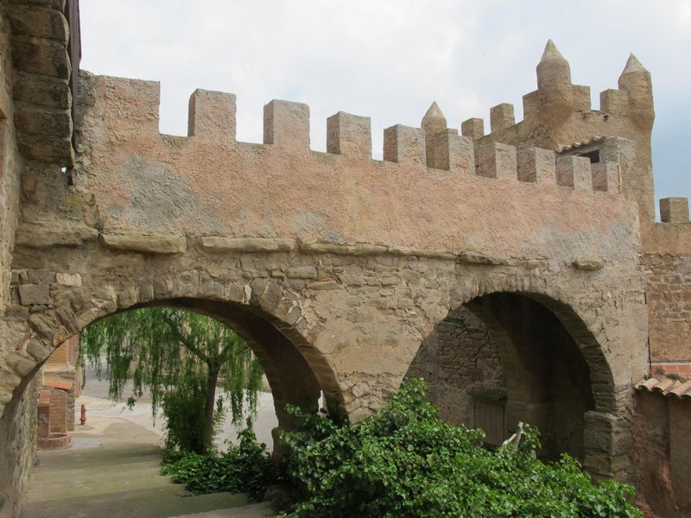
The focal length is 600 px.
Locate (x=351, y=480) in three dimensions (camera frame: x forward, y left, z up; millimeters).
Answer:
(5078, -55, -1881)

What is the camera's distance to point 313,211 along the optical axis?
553 cm

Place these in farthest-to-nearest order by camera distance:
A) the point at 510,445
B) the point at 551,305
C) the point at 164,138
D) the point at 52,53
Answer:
the point at 551,305, the point at 510,445, the point at 164,138, the point at 52,53

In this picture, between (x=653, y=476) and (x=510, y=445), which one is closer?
(x=510, y=445)

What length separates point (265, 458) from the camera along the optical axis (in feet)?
24.9

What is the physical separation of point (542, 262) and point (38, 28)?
5585 mm

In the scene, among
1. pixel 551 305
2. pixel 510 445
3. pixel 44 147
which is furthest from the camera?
pixel 551 305

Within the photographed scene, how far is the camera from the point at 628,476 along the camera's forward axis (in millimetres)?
7500

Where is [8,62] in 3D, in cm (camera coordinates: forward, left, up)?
(333, 188, 109)

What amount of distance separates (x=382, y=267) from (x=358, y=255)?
11.8 inches

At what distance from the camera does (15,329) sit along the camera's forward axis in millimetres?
4172

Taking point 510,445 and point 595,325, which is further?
point 595,325

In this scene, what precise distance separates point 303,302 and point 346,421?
47.4 inches

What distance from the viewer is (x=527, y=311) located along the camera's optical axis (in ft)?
28.5

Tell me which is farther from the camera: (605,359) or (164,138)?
(605,359)

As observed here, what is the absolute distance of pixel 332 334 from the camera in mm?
5484

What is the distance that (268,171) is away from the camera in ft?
17.6

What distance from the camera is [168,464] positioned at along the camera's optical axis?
31.7 ft

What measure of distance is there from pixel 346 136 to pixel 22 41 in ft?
10.2

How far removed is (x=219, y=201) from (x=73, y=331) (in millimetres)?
1561

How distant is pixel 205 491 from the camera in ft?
24.9

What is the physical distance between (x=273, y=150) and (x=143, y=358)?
7151 millimetres

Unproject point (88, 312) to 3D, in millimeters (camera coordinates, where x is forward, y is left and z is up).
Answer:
(4465, 1918, -396)
